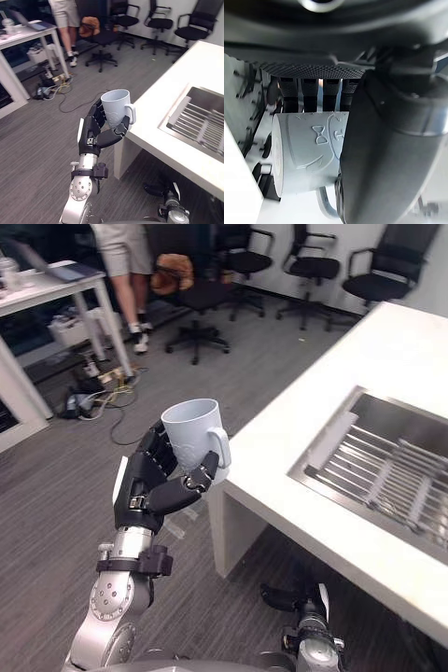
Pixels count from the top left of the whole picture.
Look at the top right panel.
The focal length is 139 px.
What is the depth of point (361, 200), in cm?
6.1
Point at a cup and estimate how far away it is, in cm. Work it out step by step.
Pixel: (305, 158)
Edge pixels: (309, 113), (309, 190)
Size in pixels = 190 − 113 = 77 px
Actual size ≈ 6.1 cm
Depth = focal length × actual size / size in pixels = 139 × 6.1 / 77 = 11.0 cm
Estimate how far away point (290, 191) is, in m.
0.104
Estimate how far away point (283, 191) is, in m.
0.102
